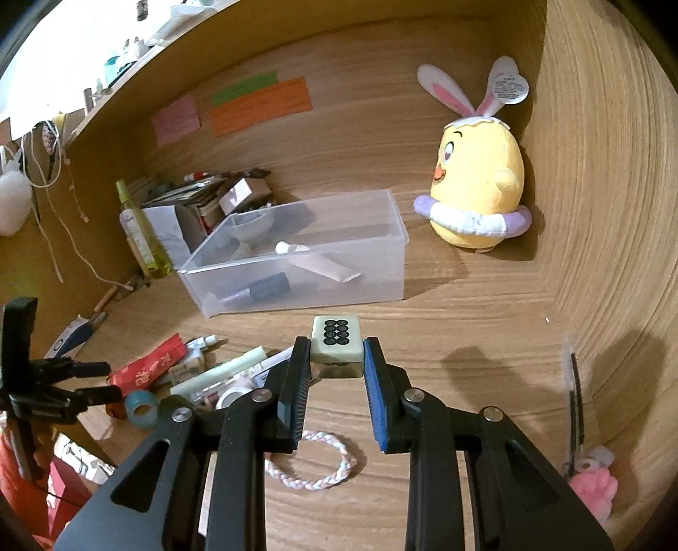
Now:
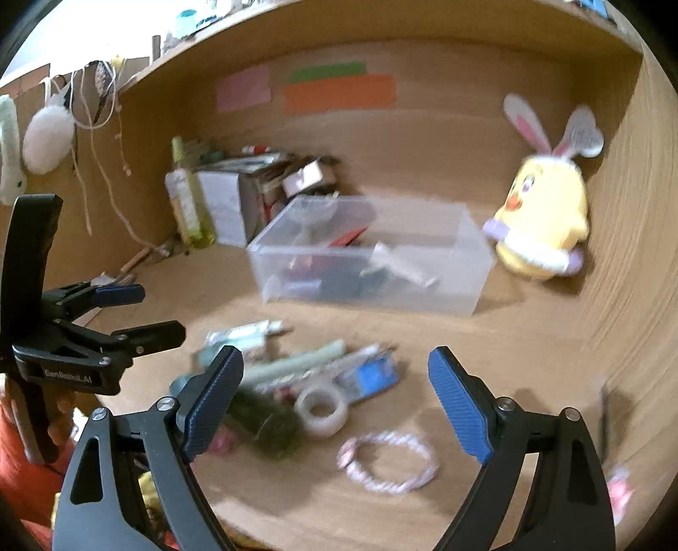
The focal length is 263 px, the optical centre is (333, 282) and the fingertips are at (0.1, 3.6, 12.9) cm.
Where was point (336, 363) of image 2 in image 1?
[258, 366]
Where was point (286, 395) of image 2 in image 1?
[212, 401]
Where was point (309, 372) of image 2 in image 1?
[234, 378]
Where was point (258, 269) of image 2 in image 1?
[192, 289]
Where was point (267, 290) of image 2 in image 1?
[206, 307]
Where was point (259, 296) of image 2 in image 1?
[201, 313]
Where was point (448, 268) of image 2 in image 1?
[371, 257]
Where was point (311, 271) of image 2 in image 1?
[241, 283]
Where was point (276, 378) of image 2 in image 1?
[205, 387]
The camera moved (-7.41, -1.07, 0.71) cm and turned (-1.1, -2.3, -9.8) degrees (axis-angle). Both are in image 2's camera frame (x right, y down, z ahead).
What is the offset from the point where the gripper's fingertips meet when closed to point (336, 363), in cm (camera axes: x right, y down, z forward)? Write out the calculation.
Match in image 1: (258, 366)
Lens distortion: too large to triangulate
Depth by eye ~ 22.3 cm
Right of the camera ~ 0.2 cm
Down from the camera ~ 7.1 cm
Offset = (right, down, depth) - fingertips = (0.2, 7.1, 22.3) - (0.1, 3.6, 12.9) = (0.1, 3.5, 9.4) cm
Is that point where the fingertips would close? no
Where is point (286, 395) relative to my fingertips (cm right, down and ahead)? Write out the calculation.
Match in image 1: (212, 401)
Lens distortion: too large to triangulate
Depth by eye ~ 19.8 cm
Right of the camera ~ -3.8 cm
Down from the camera ~ 9.3 cm
Offset = (right, down, depth) - fingertips = (-3.8, 9.3, 19.8) - (0.1, 3.6, 12.9) = (-3.9, 5.7, 6.9) cm
Is that point where the fingertips would close? no
